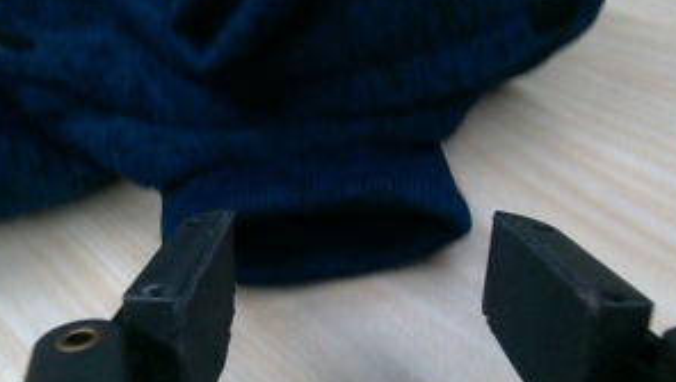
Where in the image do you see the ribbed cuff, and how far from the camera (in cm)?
[343, 220], 16 cm
